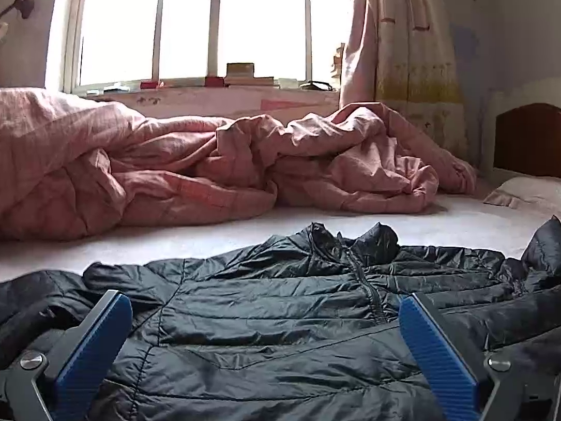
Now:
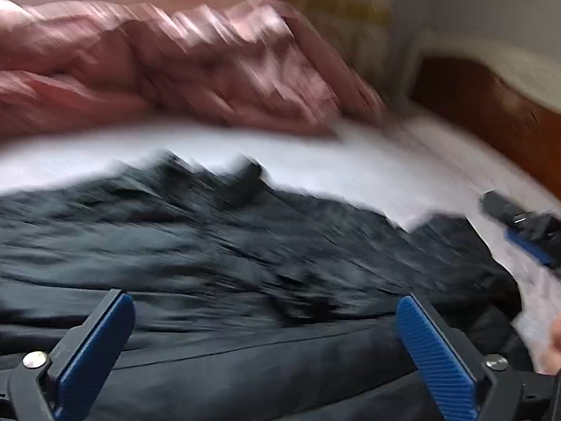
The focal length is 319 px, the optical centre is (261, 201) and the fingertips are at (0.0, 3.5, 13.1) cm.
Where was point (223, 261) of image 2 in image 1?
[378, 295]
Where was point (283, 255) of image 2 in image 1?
[425, 289]
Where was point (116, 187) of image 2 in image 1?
[269, 249]
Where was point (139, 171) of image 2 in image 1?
[288, 237]
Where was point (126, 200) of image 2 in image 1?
[282, 260]
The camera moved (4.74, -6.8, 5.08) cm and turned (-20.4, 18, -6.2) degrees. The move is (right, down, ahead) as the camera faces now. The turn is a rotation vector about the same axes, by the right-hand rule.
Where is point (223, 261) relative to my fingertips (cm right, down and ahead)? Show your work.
In image 1: (378, 295)
Lens distortion: too large to triangulate
Estimated depth ~ 28.8 cm
Right of the camera = (x - centre x) * depth / focal length = (223 - 261) * 28.8 / 319 = -3.4 cm
Down from the camera = (y - centre y) * depth / focal length = (261 - 201) * 28.8 / 319 = 5.4 cm
From the fingertips = (right, down, depth) - fingertips = (-3.4, 5.4, 28.8) - (0.0, 3.5, 13.1) = (-3.4, 1.9, 15.7) cm
Between the fingers? no
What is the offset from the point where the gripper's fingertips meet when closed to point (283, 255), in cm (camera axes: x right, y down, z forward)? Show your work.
In image 1: (425, 289)
Lens distortion: too large to triangulate
Estimated depth ~ 32.5 cm
Right of the camera = (x - centre x) * depth / focal length = (283 - 261) * 32.5 / 319 = 2.2 cm
Down from the camera = (y - centre y) * depth / focal length = (255 - 201) * 32.5 / 319 = 5.5 cm
From the fingertips = (right, down, depth) - fingertips = (2.2, 5.5, 32.5) - (0.0, 3.5, 13.1) = (2.2, 2.0, 19.4) cm
Between the fingers? no
